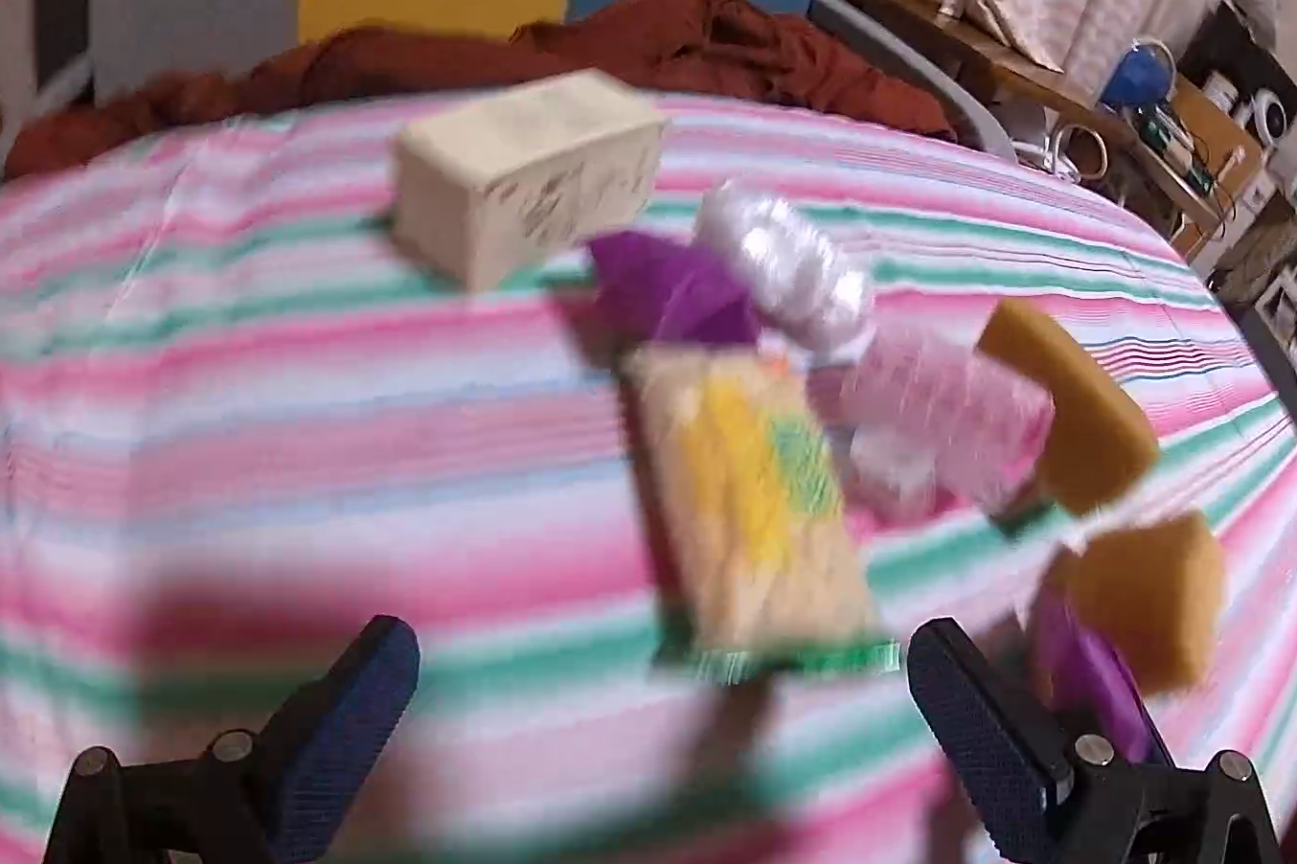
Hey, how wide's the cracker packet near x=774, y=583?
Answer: 50 millimeters
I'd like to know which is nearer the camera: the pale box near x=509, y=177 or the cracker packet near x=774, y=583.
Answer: the cracker packet
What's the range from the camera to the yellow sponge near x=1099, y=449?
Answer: 156 millimeters
